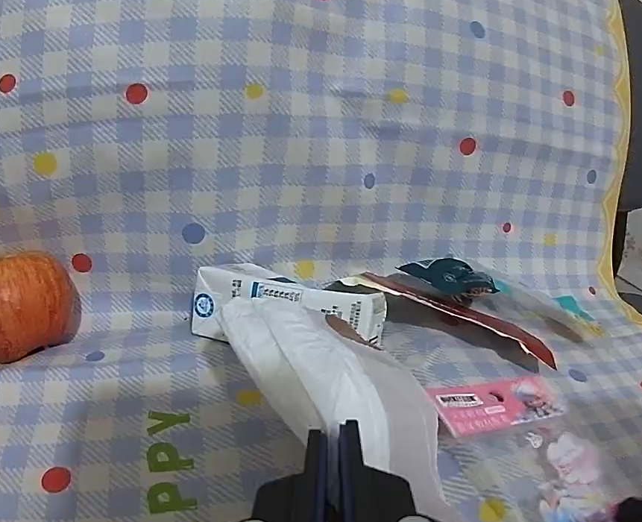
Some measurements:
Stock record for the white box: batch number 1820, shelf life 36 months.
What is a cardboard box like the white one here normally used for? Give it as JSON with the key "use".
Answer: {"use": "holding and protecting a product"}
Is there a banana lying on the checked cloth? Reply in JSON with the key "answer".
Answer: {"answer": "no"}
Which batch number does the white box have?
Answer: 1820
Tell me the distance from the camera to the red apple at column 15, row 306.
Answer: 8.8 inches
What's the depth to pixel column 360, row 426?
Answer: 5.1 inches
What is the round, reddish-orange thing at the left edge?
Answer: an apple
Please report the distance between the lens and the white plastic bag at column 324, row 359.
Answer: 6.0 inches
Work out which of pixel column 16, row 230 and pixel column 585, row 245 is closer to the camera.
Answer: pixel column 16, row 230
